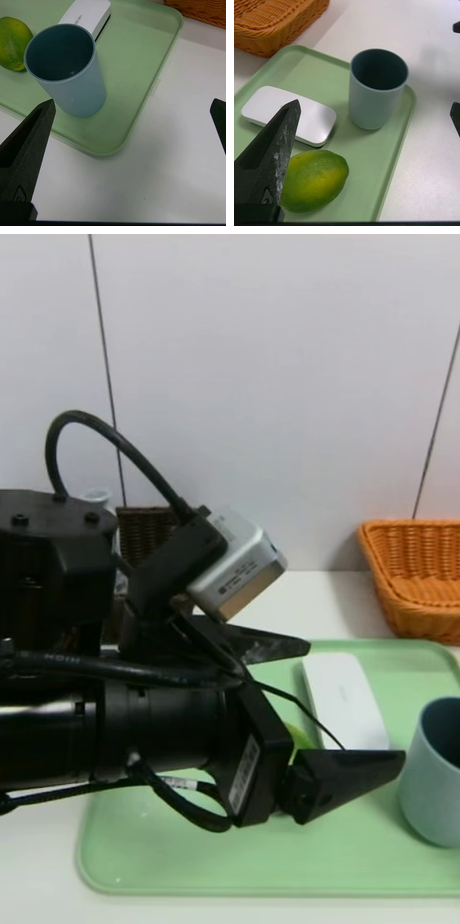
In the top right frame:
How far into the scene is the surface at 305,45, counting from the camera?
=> about 41.8 cm
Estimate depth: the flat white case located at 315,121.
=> about 28.5 cm
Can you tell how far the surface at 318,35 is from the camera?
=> about 43.7 cm
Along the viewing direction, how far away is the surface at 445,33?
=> about 46.3 cm
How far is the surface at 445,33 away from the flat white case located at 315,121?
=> about 38.3 cm
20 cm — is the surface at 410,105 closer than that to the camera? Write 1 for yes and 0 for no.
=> 0
